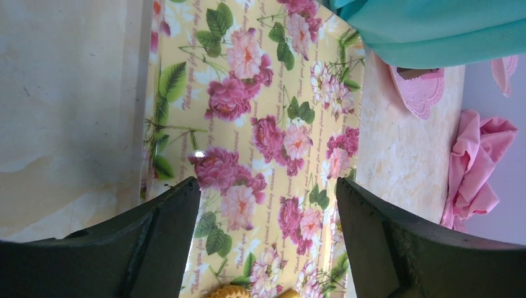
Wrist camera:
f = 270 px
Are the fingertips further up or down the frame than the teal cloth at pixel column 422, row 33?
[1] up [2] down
2
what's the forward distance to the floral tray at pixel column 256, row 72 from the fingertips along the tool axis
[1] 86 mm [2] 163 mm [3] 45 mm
1
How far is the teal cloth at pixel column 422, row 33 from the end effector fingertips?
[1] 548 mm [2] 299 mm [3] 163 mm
3
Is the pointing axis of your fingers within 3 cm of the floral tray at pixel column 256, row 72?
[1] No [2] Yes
2
